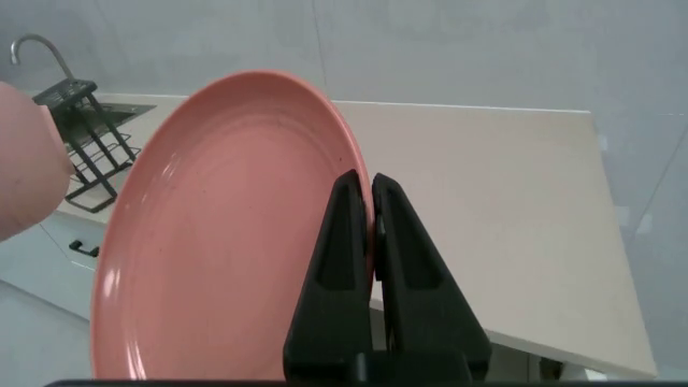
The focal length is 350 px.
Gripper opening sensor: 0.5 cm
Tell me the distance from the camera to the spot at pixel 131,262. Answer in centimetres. 17.8 cm
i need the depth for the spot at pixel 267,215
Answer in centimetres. 15.4 cm
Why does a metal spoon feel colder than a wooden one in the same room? Metal conducts heat away from your hand faster than wood does.
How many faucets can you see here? One
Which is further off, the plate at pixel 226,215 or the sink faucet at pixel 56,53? the sink faucet
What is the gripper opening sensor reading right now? 0.5 cm
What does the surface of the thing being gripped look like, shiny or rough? Smooth and shiny
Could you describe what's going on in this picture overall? A black gripper is holding a pink plate by its edge in what looks like a kitchen. Behind it are a pale countertop, a black rack near a sink with a curved faucet, and grey walls. Part of another pink object shows at the left edge.
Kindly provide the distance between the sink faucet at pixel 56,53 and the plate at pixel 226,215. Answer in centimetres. 158.1 cm
